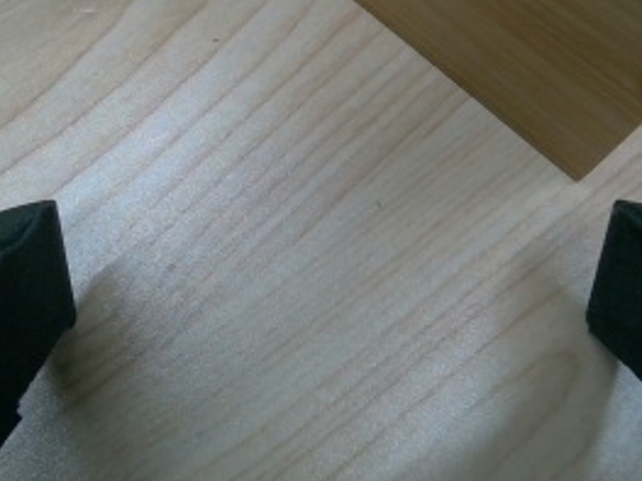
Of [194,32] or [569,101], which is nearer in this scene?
[569,101]

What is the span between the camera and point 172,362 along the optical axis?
9.1cm

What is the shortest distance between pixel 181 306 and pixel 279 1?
0.074 m

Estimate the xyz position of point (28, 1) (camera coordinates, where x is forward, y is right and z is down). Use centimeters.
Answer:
(11.7, -6.8, -5.5)

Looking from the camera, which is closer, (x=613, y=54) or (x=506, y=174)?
(x=613, y=54)

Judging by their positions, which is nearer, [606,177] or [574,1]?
[574,1]

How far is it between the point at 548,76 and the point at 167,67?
7.6cm

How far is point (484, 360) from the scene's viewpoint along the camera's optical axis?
94 millimetres

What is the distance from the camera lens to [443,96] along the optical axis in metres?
0.114

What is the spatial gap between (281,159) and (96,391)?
55 millimetres

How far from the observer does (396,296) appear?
0.097m

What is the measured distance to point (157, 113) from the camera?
0.356ft

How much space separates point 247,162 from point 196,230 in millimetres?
17

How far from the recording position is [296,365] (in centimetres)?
9.2

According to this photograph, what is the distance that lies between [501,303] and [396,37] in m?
0.063

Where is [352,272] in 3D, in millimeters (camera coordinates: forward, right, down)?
(99, 6, 6)

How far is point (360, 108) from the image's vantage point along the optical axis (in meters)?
0.112

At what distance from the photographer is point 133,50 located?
0.114 m

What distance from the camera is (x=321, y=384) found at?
0.091m

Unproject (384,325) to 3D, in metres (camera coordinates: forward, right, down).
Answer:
(0.095, 0.011, 0.015)

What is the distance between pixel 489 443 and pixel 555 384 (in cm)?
1.6
